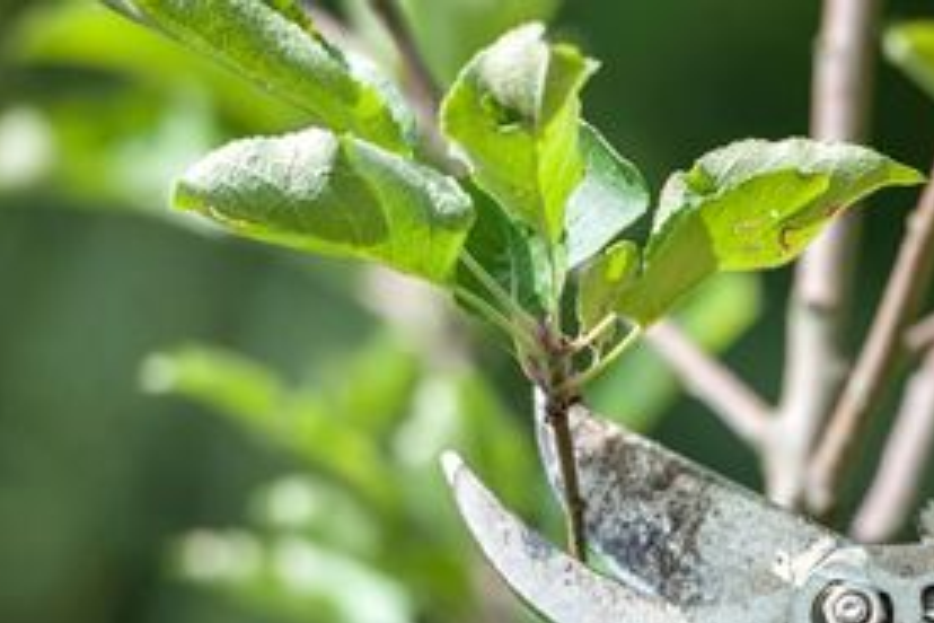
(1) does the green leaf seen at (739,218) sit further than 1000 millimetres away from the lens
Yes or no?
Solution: no
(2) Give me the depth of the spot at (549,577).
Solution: 750 millimetres
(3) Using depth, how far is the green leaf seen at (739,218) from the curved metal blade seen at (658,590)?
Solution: 100 millimetres
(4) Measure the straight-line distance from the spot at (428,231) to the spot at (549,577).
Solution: 86 millimetres
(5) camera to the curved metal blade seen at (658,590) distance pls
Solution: 775 millimetres
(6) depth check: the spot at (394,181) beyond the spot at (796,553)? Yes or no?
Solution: no
